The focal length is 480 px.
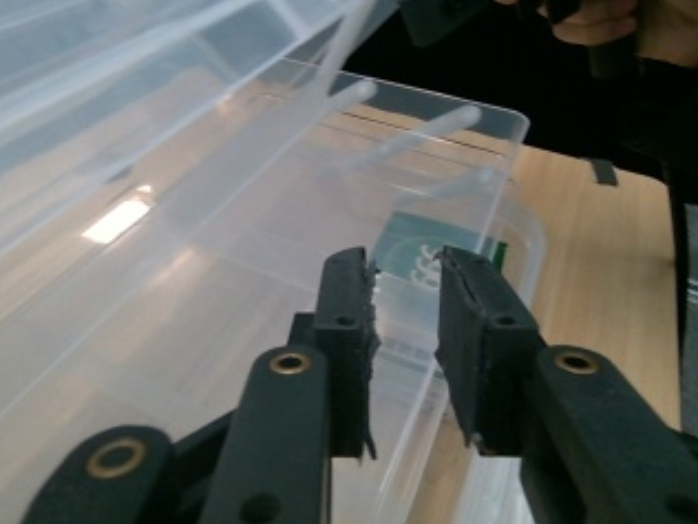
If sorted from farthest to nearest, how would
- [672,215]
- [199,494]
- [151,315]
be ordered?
[672,215] > [151,315] > [199,494]

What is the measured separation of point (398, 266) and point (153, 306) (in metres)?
0.190

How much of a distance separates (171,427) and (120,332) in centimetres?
8.8

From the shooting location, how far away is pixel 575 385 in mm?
65

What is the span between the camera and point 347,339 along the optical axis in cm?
8.0

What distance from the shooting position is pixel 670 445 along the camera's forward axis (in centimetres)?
5.3

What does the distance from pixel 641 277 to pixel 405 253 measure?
0.639 feet

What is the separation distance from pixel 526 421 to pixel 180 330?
11.98 inches

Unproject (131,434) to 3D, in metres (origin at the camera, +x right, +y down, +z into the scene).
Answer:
(-0.029, 0.023, 0.064)

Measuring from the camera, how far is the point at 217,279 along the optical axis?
0.376 metres

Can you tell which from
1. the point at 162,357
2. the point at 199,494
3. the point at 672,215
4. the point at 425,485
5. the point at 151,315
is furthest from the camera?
the point at 672,215

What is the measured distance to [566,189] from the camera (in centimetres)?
47.6

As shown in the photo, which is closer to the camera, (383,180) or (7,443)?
(7,443)

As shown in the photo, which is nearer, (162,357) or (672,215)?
(162,357)

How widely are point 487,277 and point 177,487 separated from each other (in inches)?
2.50

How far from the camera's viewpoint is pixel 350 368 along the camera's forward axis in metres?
0.080

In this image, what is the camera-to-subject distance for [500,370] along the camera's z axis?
7.6cm

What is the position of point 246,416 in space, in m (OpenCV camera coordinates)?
(-0.013, 0.020, 0.063)

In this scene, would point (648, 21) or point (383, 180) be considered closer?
point (648, 21)

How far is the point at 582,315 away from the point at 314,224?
230 millimetres

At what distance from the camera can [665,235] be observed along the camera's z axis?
0.426 metres

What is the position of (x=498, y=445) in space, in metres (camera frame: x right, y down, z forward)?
(0.025, 0.031, 0.080)

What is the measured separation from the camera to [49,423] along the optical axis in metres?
0.288
